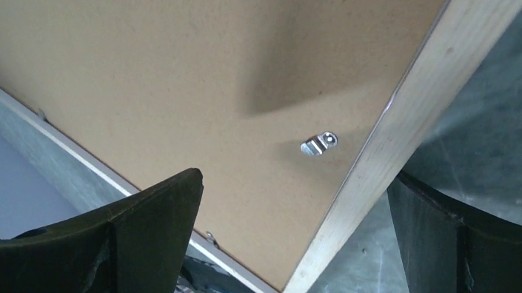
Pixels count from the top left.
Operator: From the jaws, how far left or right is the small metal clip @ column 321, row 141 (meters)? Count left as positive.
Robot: -0.013
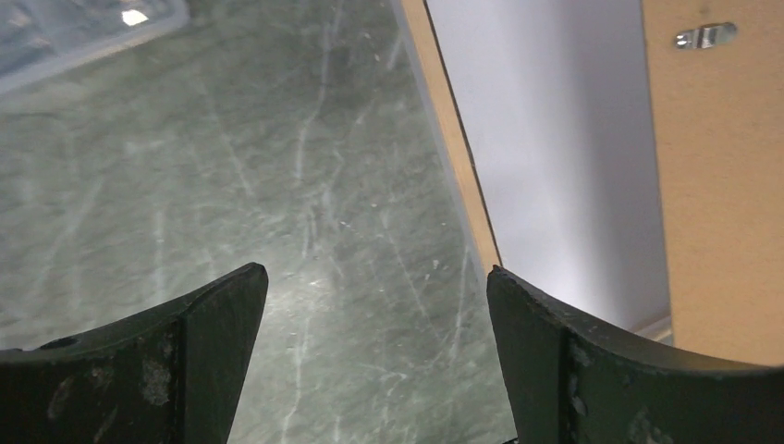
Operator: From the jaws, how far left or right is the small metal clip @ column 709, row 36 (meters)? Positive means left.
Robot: -0.137
